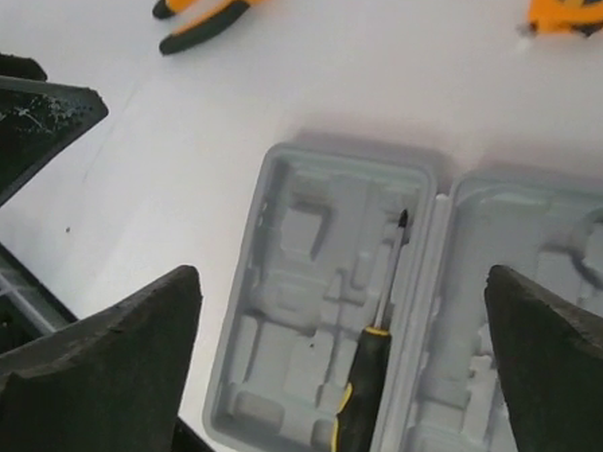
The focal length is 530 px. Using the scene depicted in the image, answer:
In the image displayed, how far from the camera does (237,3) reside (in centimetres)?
39.5

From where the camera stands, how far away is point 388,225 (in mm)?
327

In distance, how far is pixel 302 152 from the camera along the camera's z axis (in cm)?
35.2

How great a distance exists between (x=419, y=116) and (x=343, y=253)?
103 millimetres

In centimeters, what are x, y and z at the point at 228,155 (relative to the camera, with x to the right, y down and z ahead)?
(-5.4, -5.3, 40.0)

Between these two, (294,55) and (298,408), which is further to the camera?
(294,55)

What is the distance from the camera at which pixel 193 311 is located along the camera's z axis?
143mm

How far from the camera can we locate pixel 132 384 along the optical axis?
0.343ft

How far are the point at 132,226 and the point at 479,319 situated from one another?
0.275 meters

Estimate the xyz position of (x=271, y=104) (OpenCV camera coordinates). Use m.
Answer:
(-0.022, -0.090, 0.389)

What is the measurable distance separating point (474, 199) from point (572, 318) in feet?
0.707

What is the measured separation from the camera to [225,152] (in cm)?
40.1

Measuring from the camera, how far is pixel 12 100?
0.665 ft

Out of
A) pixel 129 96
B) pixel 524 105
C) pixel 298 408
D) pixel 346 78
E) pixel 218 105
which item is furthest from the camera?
pixel 129 96

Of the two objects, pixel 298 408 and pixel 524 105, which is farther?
pixel 298 408

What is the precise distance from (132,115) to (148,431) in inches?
14.74

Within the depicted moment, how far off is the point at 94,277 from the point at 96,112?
0.805ft

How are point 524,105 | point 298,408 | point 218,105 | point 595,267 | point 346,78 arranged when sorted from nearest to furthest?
point 595,267
point 524,105
point 298,408
point 346,78
point 218,105

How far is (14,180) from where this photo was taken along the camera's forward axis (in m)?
0.211

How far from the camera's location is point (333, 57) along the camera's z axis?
1.224 ft

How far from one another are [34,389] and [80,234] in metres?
0.406

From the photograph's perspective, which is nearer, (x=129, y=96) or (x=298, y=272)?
(x=298, y=272)

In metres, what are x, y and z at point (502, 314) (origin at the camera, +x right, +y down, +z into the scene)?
(0.051, 0.022, 0.130)
